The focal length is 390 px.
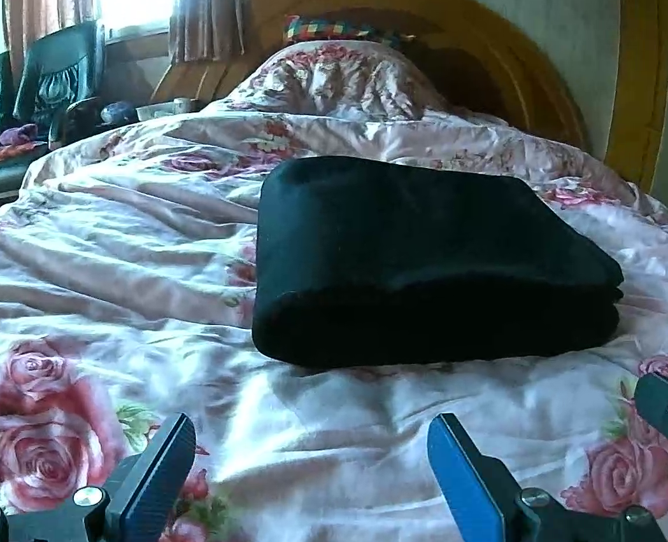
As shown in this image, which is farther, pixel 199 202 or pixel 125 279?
pixel 199 202

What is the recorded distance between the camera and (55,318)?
23.5cm

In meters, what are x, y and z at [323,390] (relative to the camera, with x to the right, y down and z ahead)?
(-0.006, 0.067, 0.213)

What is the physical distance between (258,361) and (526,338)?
18.9cm

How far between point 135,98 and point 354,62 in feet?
3.939

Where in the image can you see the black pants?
(421, 262)

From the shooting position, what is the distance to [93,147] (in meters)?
0.616

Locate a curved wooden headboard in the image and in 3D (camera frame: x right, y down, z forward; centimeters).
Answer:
(447,27), at (56.0, -120.0, 159.1)

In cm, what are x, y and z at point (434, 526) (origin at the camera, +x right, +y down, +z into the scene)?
(4.7, 11.3, 14.5)

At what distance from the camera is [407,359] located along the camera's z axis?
247mm

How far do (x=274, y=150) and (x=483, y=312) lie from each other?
1.685 ft

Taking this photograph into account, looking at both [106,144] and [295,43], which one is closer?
[106,144]

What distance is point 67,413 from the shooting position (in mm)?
175

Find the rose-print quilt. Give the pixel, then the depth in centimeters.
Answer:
(65, 313), 24.9 centimeters

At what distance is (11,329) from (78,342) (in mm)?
63

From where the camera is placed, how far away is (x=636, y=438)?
0.169 meters

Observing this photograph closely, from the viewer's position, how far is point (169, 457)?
3.39 inches

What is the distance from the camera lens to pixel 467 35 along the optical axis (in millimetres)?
1606

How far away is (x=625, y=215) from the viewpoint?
463mm

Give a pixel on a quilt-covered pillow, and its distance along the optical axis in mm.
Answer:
[339, 77], 1311 mm
